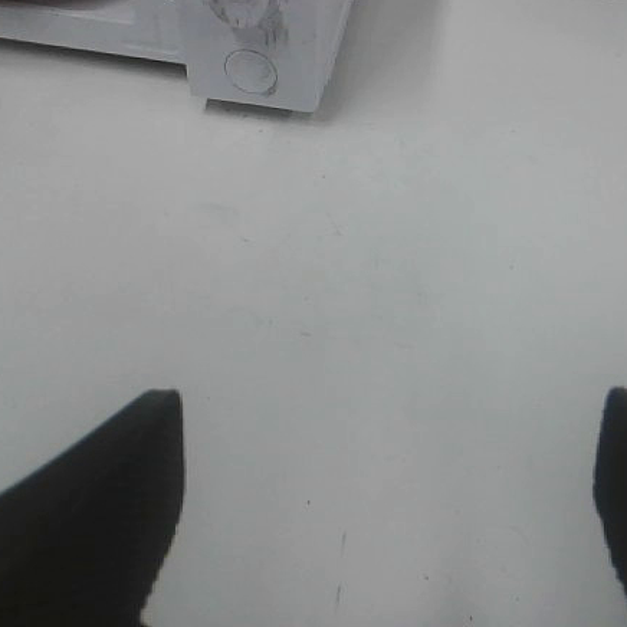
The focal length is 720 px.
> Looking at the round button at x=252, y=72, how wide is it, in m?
0.035 m
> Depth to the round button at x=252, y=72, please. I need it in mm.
496 mm
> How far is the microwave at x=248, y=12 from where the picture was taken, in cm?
44.1 cm
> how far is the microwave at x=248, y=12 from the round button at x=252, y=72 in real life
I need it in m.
0.060 m
